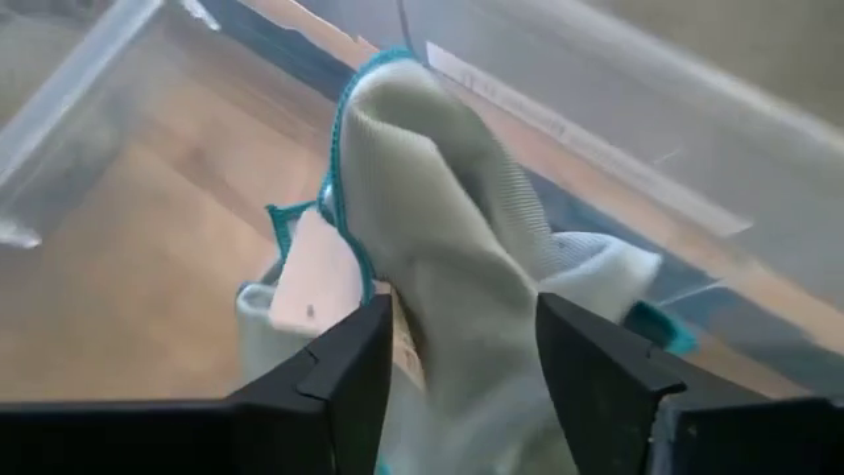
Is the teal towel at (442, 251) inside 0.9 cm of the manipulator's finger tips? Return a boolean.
False
